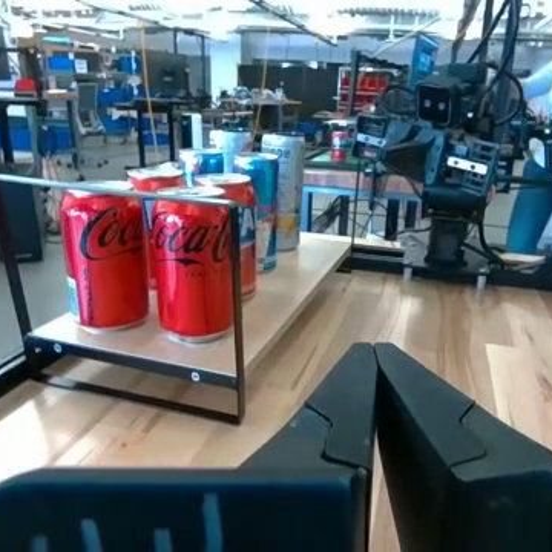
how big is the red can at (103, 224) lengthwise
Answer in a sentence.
It comes to about 11.5 cm.
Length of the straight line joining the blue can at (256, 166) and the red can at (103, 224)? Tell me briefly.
Estimated: 21.0 cm.
